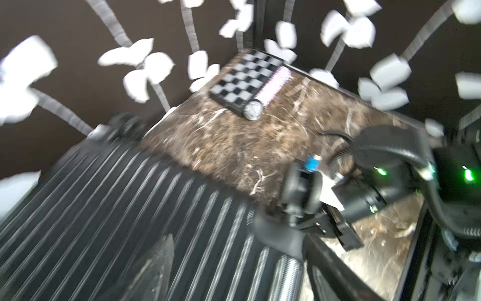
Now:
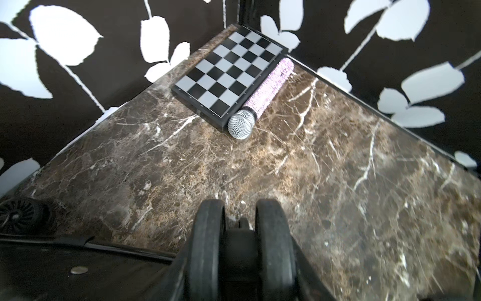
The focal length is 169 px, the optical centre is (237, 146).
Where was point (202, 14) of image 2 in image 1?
[226, 44]
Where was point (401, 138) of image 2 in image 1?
[373, 115]
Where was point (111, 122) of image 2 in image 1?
[174, 115]
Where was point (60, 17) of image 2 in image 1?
[157, 57]
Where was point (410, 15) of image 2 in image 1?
[362, 31]
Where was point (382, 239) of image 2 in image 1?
hidden
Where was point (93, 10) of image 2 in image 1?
[171, 52]
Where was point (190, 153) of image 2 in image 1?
[221, 130]
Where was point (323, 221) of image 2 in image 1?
hidden
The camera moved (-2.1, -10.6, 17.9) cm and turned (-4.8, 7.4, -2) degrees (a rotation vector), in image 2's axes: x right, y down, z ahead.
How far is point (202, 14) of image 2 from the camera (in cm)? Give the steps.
Same point in image 1: (226, 44)
Lens distortion: small, but non-square pixels can throw off triangulation
Depth by eye ≈ 41.7 cm
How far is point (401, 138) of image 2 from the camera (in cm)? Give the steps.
Same point in image 1: (373, 115)
Lens distortion: small
Corrected for the turn = (373, 115) rotated by (4.8, -7.4, 2) degrees = (343, 108)
Disparity in x = 343 - 401 = -58 px
Pixels from centre = 343 - 237 = 106 px
Depth = (focal length * move right - pixels from centre * move ahead) / disparity = (169 * (-2.1) - 106 * 17.9) / (-58) = (-354.9 - 1897.4) / (-58) = -2252.3 / (-58) = 38.8 cm
